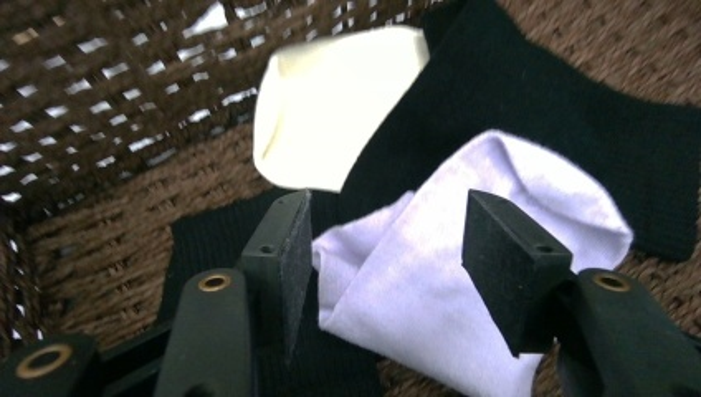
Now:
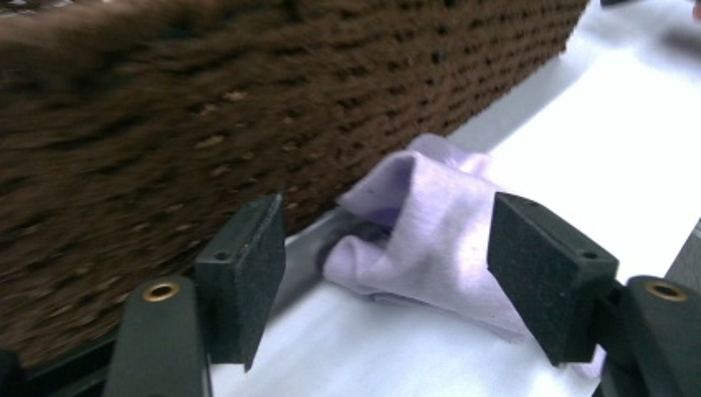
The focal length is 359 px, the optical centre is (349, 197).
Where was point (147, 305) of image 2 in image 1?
on the gripper
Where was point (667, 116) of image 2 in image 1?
out of view
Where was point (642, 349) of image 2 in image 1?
on the gripper
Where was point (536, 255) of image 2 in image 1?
on the gripper
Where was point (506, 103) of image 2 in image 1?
out of view
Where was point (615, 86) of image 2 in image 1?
out of view
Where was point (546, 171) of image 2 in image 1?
out of view
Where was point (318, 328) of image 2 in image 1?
out of view
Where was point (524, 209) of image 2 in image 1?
on the gripper
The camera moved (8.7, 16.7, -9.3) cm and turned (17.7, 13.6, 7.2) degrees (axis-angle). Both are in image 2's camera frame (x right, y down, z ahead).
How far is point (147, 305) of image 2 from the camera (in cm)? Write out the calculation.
In image 1: it moves with the camera, so can't triangulate
Estimated depth ≈ 6.2 cm
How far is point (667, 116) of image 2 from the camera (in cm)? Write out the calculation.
In image 1: out of view, so can't triangulate
Estimated depth ≈ 25.4 cm
